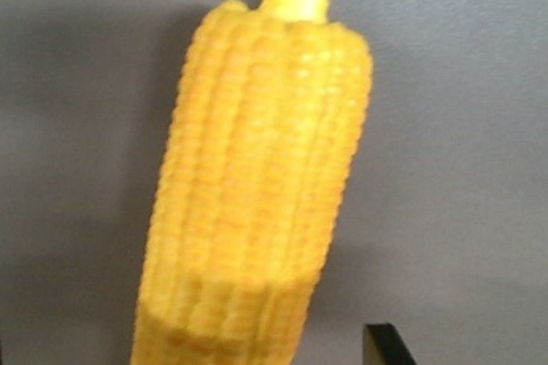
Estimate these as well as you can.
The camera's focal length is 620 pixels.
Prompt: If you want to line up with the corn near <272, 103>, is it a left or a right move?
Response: right

